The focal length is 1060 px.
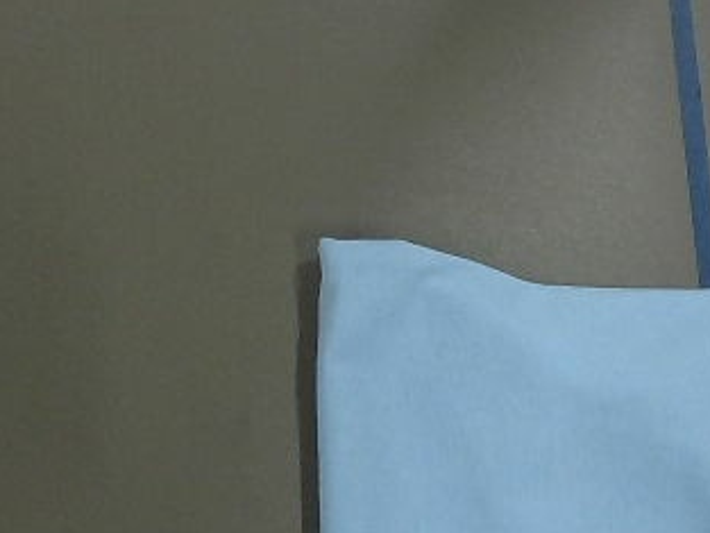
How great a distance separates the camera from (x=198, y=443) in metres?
0.278

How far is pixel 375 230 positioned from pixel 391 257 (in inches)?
0.48

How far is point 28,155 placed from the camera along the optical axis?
0.300 metres

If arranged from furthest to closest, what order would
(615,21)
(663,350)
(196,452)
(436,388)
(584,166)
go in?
(615,21), (584,166), (663,350), (436,388), (196,452)

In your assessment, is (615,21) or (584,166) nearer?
(584,166)

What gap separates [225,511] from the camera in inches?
10.71

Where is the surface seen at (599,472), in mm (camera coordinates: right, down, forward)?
(69, 59, 297)

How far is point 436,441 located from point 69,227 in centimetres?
11.8

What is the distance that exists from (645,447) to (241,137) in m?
0.151

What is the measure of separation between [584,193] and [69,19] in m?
0.174

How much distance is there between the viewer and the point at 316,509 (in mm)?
278

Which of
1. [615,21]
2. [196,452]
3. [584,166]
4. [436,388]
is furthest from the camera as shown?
[615,21]

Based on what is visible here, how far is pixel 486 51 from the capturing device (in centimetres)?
36.8

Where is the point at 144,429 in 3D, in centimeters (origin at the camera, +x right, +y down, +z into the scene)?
(-5.5, 4.3, 27.6)

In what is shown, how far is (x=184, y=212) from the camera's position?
307 mm

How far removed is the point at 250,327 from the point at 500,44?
0.477 feet

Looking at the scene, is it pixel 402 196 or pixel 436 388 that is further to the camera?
pixel 402 196

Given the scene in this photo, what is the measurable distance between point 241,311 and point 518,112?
0.127 metres

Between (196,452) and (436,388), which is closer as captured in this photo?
(196,452)

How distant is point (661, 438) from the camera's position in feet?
1.008

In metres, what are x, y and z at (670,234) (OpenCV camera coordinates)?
(0.107, -0.011, 0.357)

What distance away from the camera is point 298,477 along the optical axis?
11.03 inches

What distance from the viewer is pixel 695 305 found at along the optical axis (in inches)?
13.54
